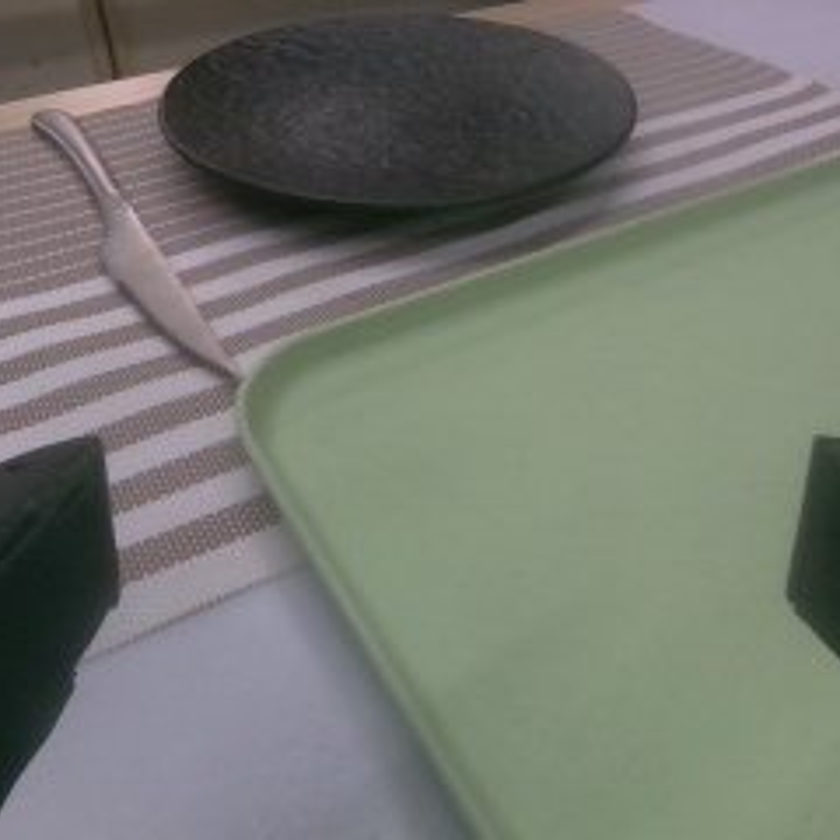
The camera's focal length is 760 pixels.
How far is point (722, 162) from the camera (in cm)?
33.2
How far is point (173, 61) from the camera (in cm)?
137.9
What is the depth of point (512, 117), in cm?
34.3
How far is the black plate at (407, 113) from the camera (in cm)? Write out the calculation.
Real size ~ 19.9 cm
Edge pixels: (162, 112), (635, 112)
Size in pixels = 635 - 162 = 473 px
Distance from the camera = focal length * real size / size in pixels = 760 * 19.9 / 473 = 32.0 cm
